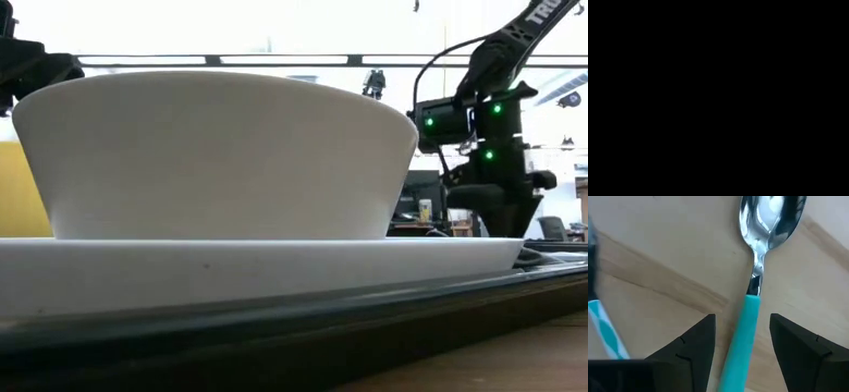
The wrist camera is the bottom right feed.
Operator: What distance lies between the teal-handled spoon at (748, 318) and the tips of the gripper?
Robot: Something like 0.8 cm.
